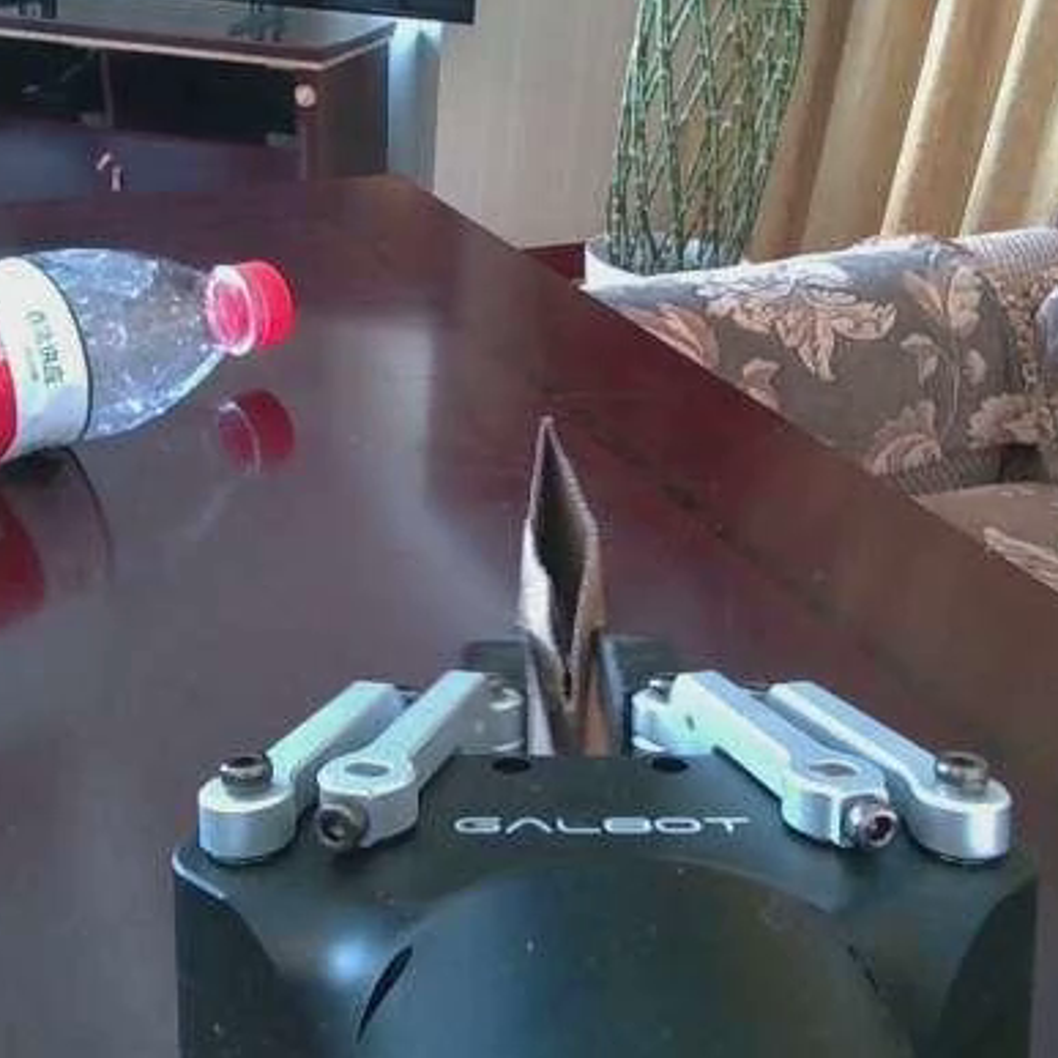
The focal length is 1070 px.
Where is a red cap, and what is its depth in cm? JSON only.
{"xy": [247, 299], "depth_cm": 38.8}
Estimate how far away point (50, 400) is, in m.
0.325
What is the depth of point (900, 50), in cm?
232.8
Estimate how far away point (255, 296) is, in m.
0.391
